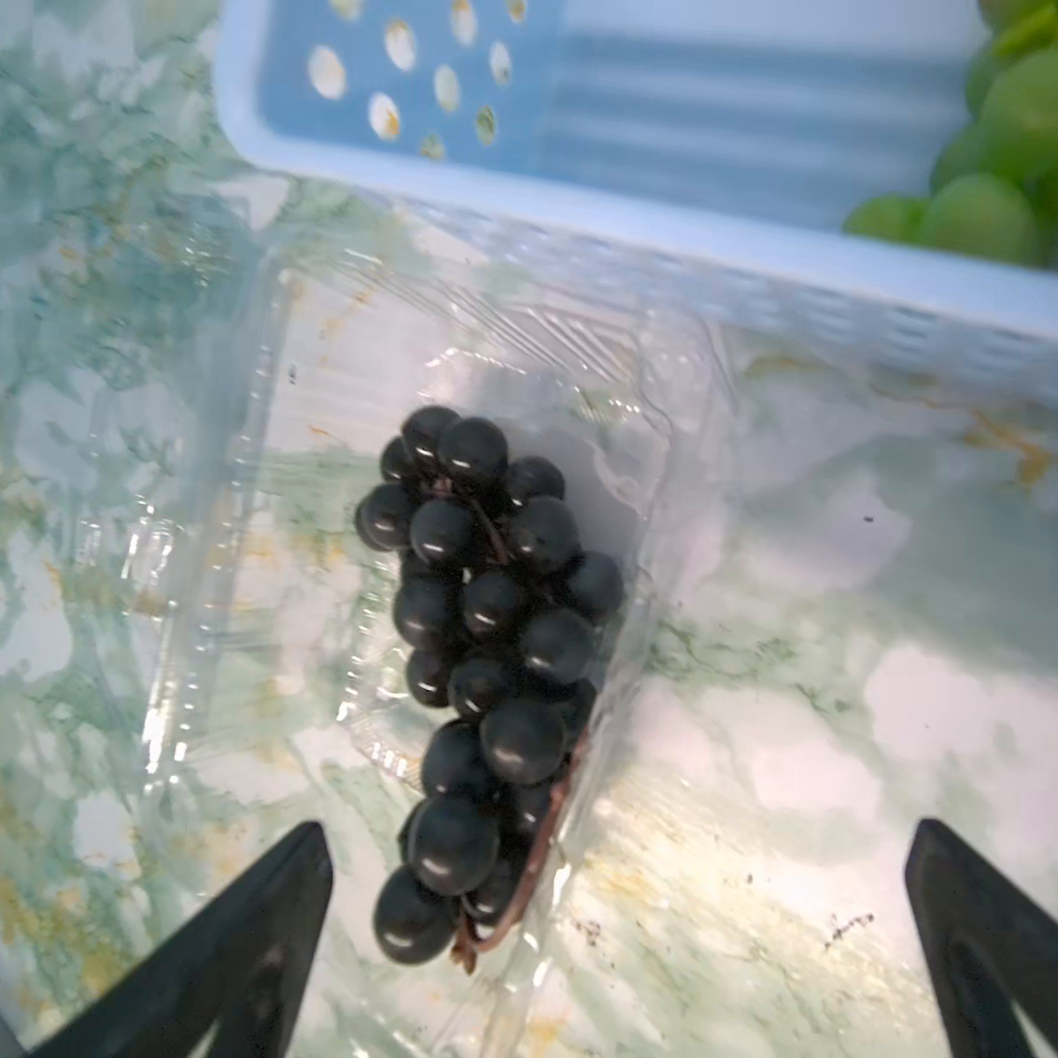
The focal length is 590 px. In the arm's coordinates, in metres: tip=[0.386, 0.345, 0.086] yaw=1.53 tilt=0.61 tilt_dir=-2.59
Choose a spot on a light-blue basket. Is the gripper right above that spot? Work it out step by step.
Light-blue basket: pixel (654, 148)
Where the gripper would land: (702, 725)
Gap right in the picture ≈ -0.013 m
Gap up in the picture ≈ 0.151 m
Picture right, in the arm's axes = (cos(yaw), sin(yaw)) = (cos(1.53), sin(1.53)) = (0.041, 0.999)
Picture up, in the arm's axes = (-sin(yaw), cos(yaw)) = (-0.999, 0.041)
Move = gap right * picture right + gap up * picture up = -0.013 * (0.041, 0.999) + 0.151 * (-0.999, 0.041) = (-0.151, -0.007) m
Goal = tip + move = (0.386, 0.345) + (-0.151, -0.007) = (0.235, 0.338) m
Distance to move = sqrt((-0.151)^2 + (-0.007)^2) = 0.151 m
Lined up (within 0.02 m)? 0.151 >= 0.02, so no
